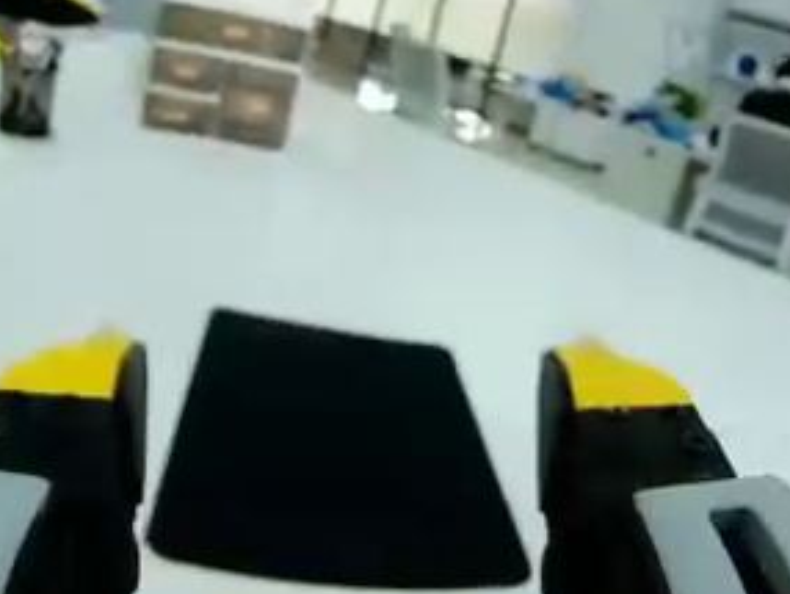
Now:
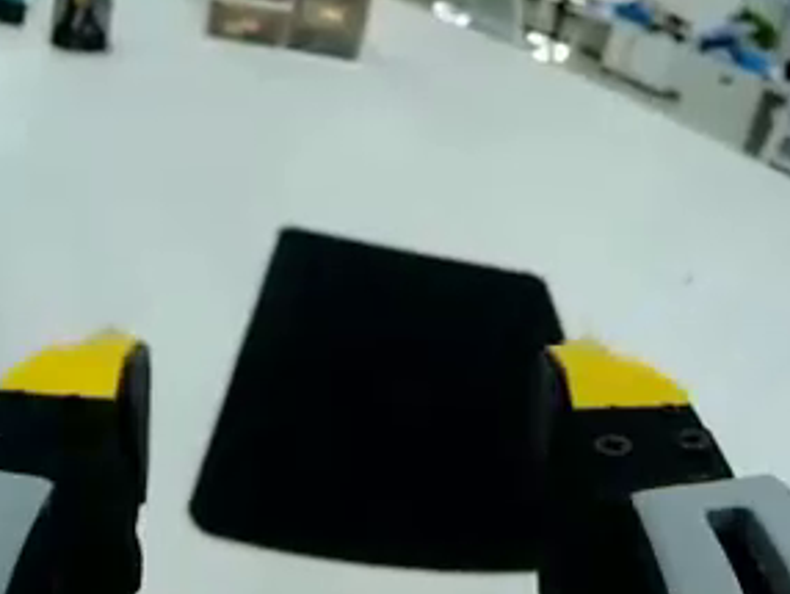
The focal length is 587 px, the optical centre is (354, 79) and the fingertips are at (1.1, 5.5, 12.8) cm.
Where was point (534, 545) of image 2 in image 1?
[480, 565]
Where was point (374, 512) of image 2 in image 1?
[311, 542]
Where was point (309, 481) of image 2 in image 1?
[251, 517]
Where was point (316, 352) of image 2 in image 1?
[249, 412]
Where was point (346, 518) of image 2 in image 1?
[286, 546]
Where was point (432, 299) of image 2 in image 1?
[352, 369]
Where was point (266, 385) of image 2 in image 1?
[208, 440]
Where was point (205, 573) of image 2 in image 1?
[169, 592]
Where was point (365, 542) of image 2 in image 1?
[316, 566]
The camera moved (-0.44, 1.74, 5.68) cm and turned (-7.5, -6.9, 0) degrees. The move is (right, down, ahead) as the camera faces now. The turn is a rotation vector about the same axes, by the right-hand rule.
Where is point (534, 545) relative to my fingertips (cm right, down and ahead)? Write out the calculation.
Same point in image 1: (480, 565)
Lens distortion: too large to triangulate
Depth ~ 19.1 cm
Right of the camera ~ 8.1 cm
Down from the camera ~ 20.9 cm
From the fingertips = (right, down, depth) - fingertips = (8.1, 20.9, 19.1) - (1.1, 5.5, 12.8) = (7.0, 15.4, 6.3) cm
Is that point where the fingertips would close? no
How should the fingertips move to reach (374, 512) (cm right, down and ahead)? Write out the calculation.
Same point in image 1: (311, 542)
Lens distortion: too large to triangulate
Depth ~ 20.4 cm
Right of the camera ~ 0.9 cm
Down from the camera ~ 18.8 cm
From the fingertips = (right, down, depth) - fingertips = (0.9, 18.8, 20.4) - (1.1, 5.5, 12.8) = (-0.2, 13.3, 7.6) cm
Is that point where the fingertips would close? no
